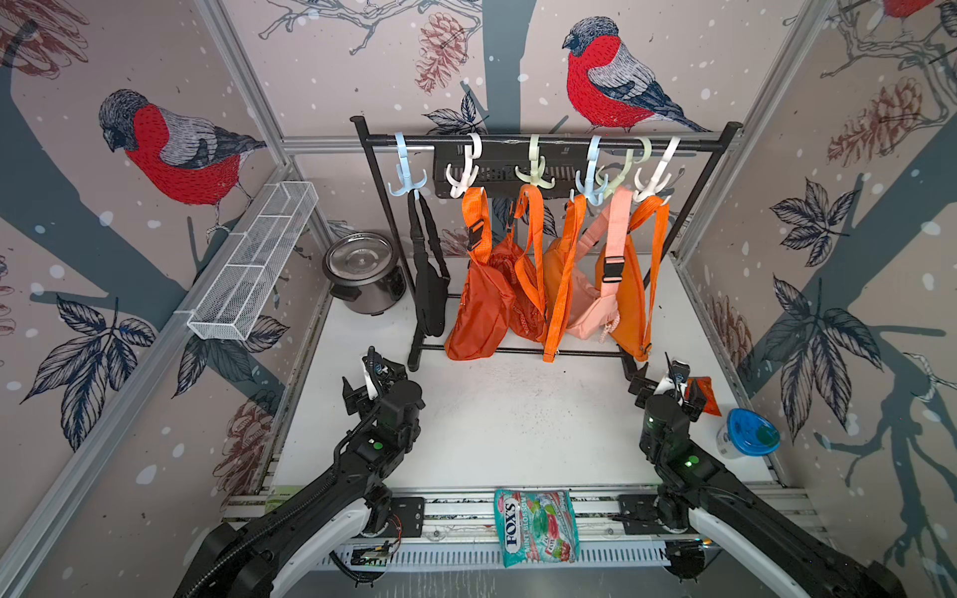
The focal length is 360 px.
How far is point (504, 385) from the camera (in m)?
0.941
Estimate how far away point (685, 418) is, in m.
0.612
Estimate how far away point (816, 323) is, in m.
0.721
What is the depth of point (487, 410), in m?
0.902
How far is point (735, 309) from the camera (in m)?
0.986
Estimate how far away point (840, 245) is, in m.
0.669
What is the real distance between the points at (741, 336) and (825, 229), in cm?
36.8
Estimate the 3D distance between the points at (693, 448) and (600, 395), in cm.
28.6
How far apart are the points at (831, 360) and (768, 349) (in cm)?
17.4
